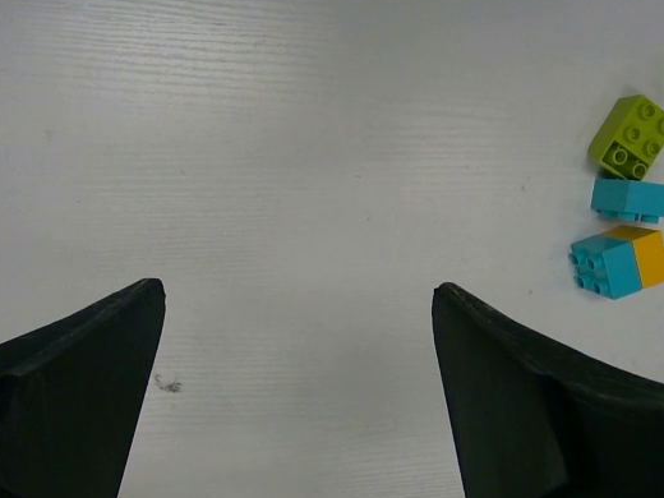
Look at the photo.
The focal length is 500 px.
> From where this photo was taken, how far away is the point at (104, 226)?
Approx. 28 cm
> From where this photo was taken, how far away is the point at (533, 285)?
Approx. 33 cm
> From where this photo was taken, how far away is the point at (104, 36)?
Approx. 27 cm
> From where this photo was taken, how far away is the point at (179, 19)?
Approx. 27 cm
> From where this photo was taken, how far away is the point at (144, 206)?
Approx. 28 cm
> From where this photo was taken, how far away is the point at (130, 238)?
Approx. 28 cm
